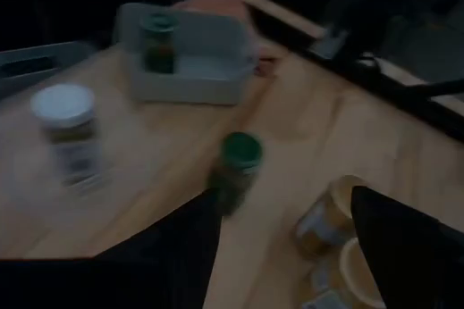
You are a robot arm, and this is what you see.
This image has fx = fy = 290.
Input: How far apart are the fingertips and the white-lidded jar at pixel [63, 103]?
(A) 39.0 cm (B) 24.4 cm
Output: (B)
